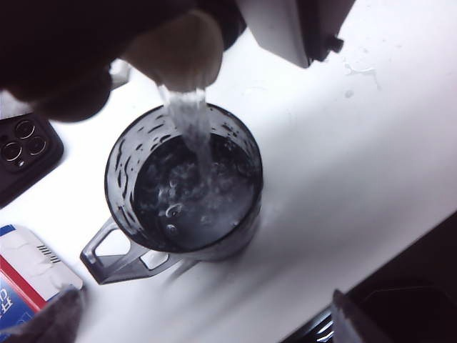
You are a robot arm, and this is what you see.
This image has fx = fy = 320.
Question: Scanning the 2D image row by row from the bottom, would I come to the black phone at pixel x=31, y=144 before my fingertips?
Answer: no

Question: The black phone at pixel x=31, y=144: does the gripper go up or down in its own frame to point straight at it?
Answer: down

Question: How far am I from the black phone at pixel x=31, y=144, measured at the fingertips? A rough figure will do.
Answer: 24 centimetres

